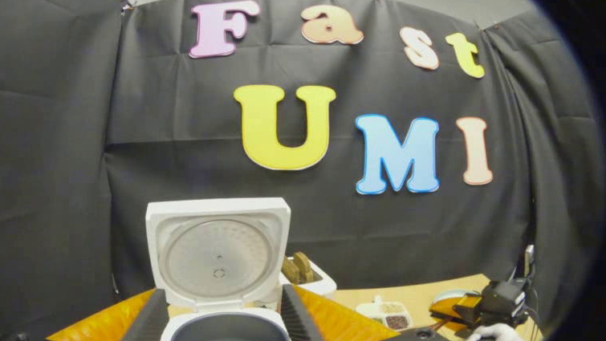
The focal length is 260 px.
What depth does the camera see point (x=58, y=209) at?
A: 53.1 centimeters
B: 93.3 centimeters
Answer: A: 53.1 centimeters
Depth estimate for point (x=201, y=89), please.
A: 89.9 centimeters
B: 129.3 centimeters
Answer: A: 89.9 centimeters
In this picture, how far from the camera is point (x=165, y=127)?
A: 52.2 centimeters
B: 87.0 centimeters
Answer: B: 87.0 centimeters
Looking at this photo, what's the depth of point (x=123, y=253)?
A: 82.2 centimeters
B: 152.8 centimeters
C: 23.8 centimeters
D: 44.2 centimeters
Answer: A: 82.2 centimeters
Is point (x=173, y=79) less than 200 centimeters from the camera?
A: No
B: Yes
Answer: B: Yes
